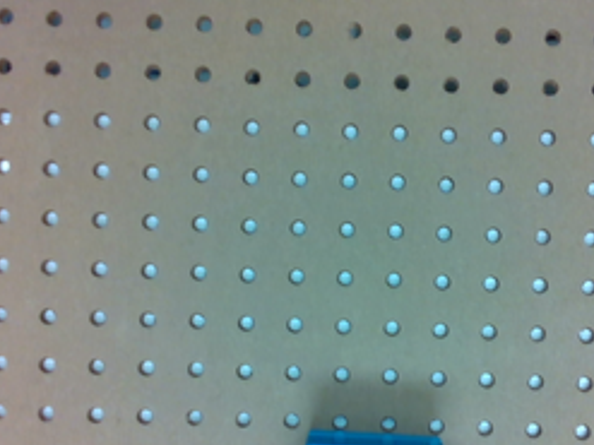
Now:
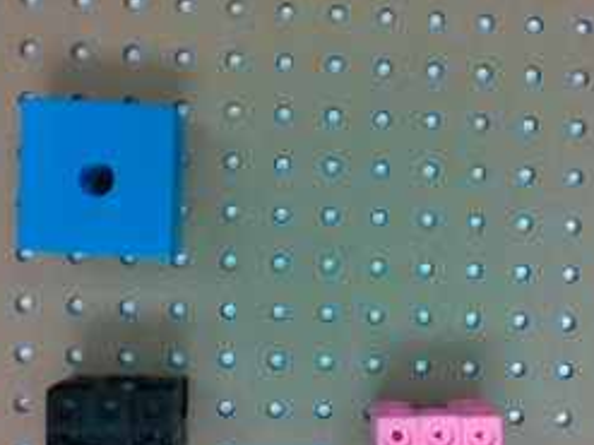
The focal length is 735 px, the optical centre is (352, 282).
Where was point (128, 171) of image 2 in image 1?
out of view
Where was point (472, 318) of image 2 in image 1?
out of view
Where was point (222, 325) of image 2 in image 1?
out of view
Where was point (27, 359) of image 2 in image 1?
out of view
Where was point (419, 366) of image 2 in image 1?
out of view
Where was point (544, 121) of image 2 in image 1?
out of view
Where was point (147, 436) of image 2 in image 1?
out of view
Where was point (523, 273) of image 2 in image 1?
out of view
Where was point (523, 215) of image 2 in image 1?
out of view
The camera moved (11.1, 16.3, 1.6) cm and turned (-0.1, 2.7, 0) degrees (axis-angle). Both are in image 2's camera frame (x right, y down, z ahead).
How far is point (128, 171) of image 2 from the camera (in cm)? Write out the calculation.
In image 1: out of view, so can't triangulate
Depth ≈ 34.3 cm
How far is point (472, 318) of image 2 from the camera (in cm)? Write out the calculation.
In image 1: out of view, so can't triangulate
Depth ≈ 38.8 cm
